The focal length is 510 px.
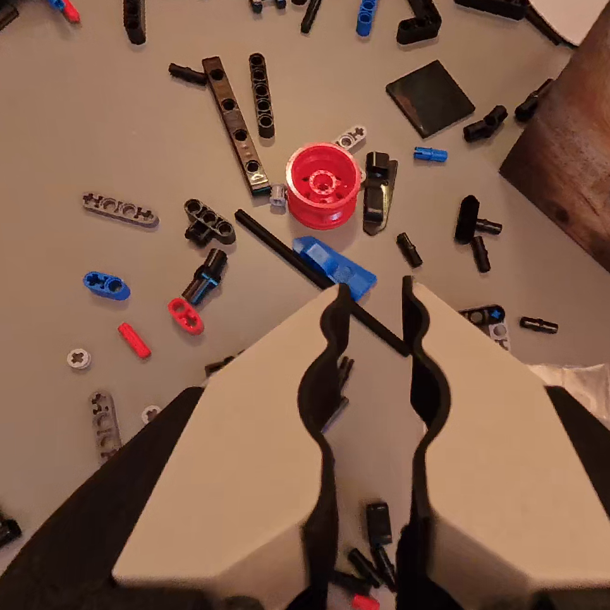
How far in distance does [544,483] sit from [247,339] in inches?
6.12

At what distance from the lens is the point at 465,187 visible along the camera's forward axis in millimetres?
236

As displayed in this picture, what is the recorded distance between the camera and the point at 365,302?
0.218m

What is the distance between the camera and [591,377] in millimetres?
207

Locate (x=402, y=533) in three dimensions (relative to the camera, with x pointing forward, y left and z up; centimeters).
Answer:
(18.8, -3.9, -8.9)

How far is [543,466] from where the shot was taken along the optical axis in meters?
0.072

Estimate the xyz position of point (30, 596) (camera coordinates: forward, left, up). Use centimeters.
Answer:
(6.4, 3.2, -3.5)

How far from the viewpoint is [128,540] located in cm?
6.9

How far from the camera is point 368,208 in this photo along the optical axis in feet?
0.735

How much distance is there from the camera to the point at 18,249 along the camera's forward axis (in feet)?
0.737

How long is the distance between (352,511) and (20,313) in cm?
15.0

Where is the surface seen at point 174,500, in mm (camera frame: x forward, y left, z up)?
(74, 18, -28)

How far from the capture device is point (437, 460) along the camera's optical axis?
7.6 centimetres

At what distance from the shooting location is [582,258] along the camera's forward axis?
22.5cm
